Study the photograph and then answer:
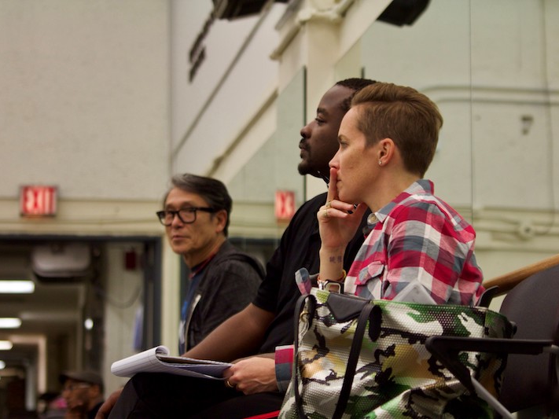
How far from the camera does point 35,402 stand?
33.0 m

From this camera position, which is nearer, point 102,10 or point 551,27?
point 551,27

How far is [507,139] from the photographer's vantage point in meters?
5.68

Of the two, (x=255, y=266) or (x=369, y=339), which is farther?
(x=255, y=266)

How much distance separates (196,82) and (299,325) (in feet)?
31.8

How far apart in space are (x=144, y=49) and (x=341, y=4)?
698 cm

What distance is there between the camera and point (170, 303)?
517 inches

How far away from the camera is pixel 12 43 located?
43.8 feet

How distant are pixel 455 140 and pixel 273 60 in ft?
12.2

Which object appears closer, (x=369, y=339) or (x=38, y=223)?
(x=369, y=339)

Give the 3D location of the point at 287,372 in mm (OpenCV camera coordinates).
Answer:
(15, 315, 3307)

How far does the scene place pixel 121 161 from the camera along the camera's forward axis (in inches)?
527

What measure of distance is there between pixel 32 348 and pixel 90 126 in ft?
60.7

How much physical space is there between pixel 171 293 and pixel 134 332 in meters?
1.53

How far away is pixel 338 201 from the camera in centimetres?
330

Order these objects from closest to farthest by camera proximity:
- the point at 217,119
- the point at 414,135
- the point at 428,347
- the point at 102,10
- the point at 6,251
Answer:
the point at 428,347
the point at 414,135
the point at 217,119
the point at 102,10
the point at 6,251

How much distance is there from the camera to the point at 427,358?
8.32 ft

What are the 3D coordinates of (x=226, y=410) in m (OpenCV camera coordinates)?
(-0.11, 0.40, 3.39)

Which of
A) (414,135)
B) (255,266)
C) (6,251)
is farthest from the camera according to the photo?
(6,251)

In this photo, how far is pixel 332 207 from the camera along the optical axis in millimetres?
3295

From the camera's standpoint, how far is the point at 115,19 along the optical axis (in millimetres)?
13722

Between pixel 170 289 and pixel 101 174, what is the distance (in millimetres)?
1046

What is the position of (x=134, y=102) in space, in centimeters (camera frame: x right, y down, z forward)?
(-115, -85, 1362)
